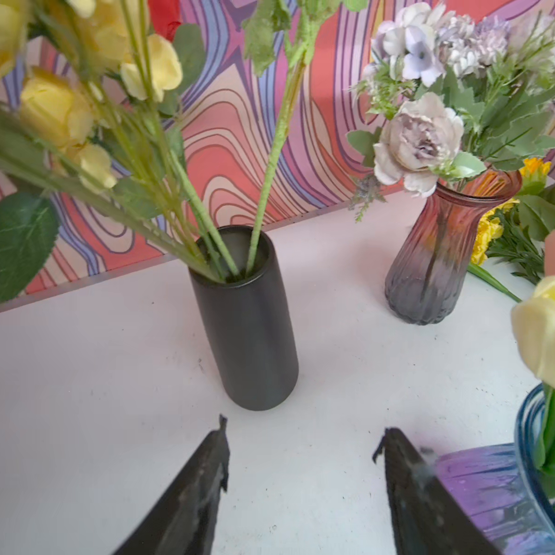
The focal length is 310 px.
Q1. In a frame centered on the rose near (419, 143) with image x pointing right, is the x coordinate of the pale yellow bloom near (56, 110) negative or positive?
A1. negative

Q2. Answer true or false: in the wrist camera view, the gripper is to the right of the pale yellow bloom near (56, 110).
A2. true

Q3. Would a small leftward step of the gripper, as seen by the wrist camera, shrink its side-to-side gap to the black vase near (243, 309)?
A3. yes

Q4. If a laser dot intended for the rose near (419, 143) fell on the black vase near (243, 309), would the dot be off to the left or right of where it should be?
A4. left

